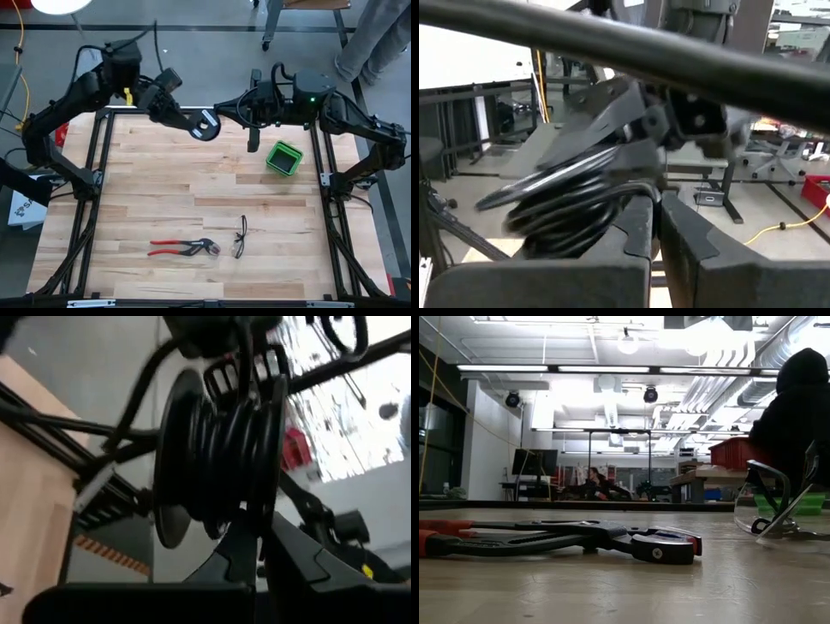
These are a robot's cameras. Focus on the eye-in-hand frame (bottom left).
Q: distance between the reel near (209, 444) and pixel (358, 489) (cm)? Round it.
About 353 cm.
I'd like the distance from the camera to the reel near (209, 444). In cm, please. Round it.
About 11 cm.
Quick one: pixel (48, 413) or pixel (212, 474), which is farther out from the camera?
Pixel (48, 413).
